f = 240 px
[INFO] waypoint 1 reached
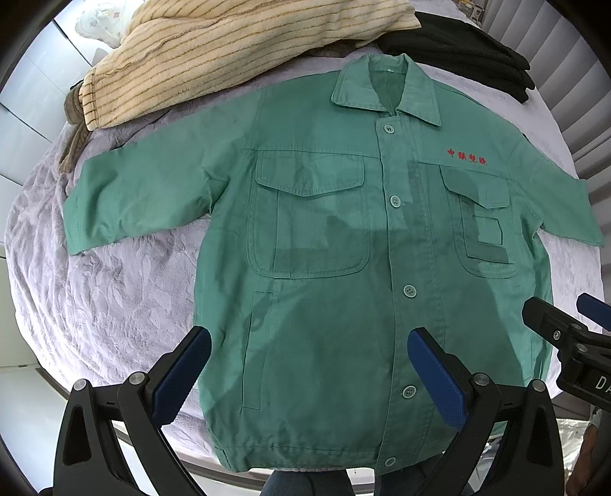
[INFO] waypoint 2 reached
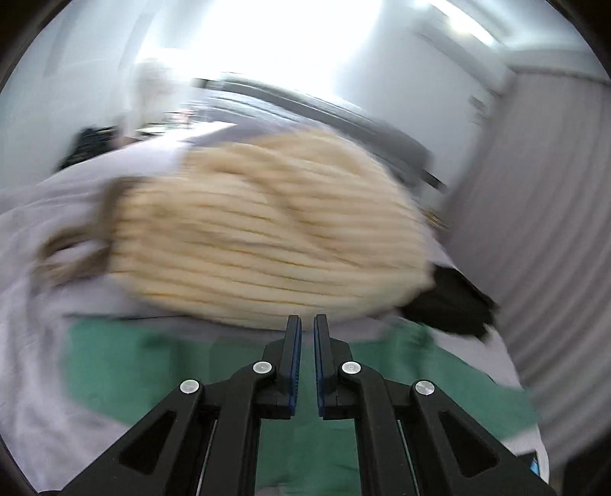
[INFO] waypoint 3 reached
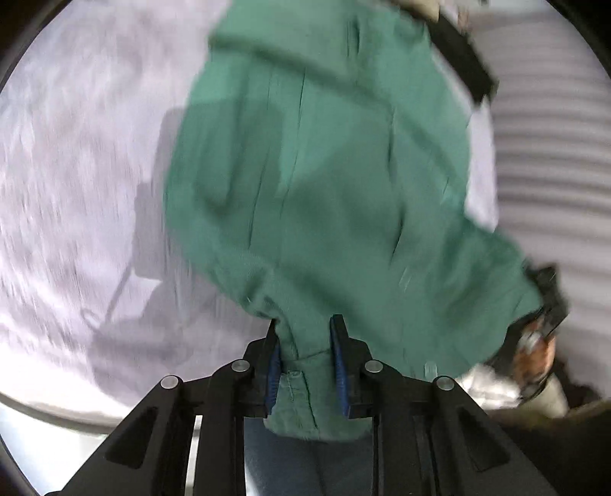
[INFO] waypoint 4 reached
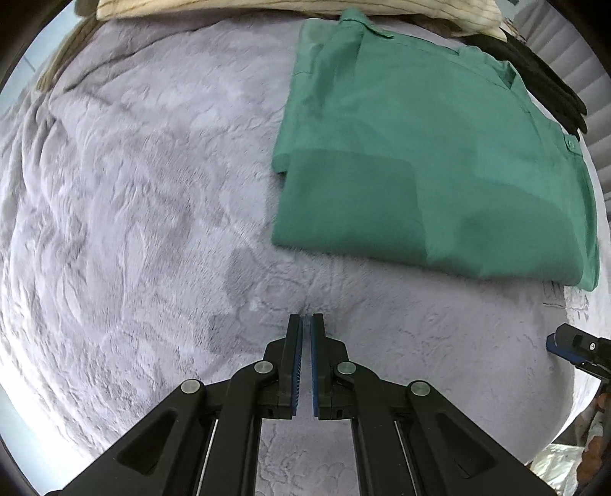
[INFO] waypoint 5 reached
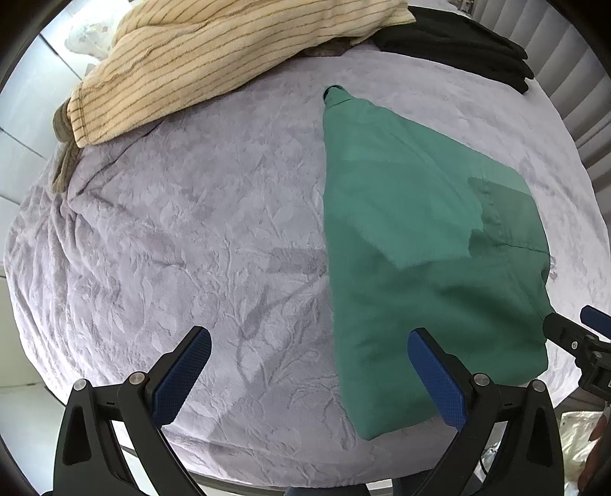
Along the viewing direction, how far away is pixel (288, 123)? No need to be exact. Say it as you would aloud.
Twenty-seven centimetres.
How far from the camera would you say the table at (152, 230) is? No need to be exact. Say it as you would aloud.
Twenty-six centimetres.
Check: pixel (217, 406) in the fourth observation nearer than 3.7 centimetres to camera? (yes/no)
No.
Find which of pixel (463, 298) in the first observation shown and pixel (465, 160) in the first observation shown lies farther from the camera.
Pixel (465, 160) in the first observation shown.
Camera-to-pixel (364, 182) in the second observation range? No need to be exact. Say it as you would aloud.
Thirty-five centimetres.
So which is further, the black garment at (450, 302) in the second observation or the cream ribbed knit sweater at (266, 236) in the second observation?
The black garment.
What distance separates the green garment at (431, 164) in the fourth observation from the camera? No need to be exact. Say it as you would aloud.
Fifteen centimetres.
